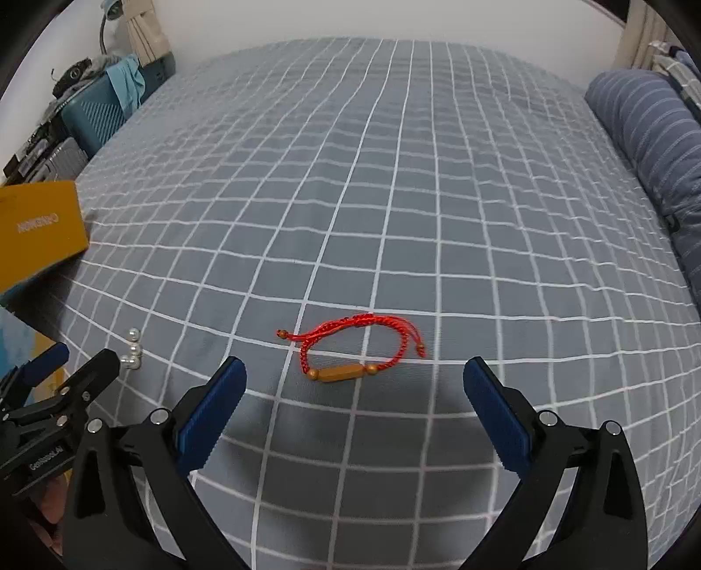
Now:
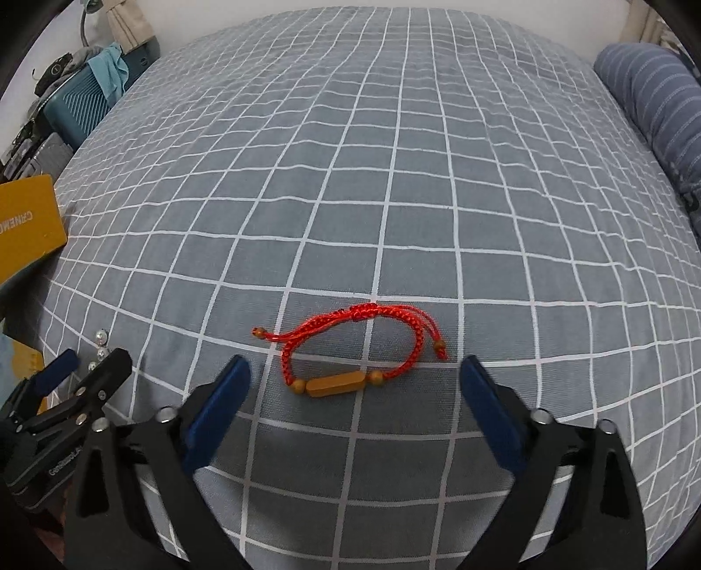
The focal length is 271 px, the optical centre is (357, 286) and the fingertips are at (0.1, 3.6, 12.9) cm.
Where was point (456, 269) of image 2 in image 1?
[436, 290]
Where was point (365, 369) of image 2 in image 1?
[363, 362]
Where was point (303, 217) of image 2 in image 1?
[316, 245]
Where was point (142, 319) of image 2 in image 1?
[176, 320]
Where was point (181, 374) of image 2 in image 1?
[213, 366]
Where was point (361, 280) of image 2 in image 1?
[362, 297]
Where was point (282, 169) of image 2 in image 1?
[298, 202]
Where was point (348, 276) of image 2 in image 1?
[351, 293]
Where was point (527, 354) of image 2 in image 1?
[491, 356]
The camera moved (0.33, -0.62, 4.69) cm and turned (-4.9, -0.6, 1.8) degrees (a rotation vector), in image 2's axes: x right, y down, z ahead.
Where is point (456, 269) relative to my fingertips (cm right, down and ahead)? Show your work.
Match in image 1: (436, 290)
Lens distortion: too large to triangulate
Estimated depth ~ 15.7 cm
Right of the camera ~ 6.0 cm
Down from the camera ~ -1.0 cm
Offset = (right, down, depth) - fingertips = (6.0, -1.0, 15.7) - (0.1, 3.6, 12.9) = (5.9, -4.6, 2.8) cm
Between the fingers? no
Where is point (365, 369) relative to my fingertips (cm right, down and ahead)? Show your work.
Match in image 1: (363, 362)
Lens distortion: small
With the camera's turn undone = (363, 362) rotated by (4.9, 0.6, -1.8) degrees = (368, 337)
Parallax in y = 337 - 369 = -32 px
Pixels from centre = 337 - 286 = 51 px
Depth = (focal length * move down - pixels from centre * move ahead) / parallax = (271 * (-0.62) - 51 * 4.69) / (-32) = (-168.02 - 239.19) / (-32) = -407.21 / (-32) = 12.7 cm
Right of the camera ~ 0.4 cm
Down from the camera ~ 4.1 cm
Offset = (right, down, depth) - fingertips = (0.4, 4.1, 12.7) - (0.1, 3.6, 12.9) = (0.3, 0.5, -0.2) cm
Between the fingers? yes
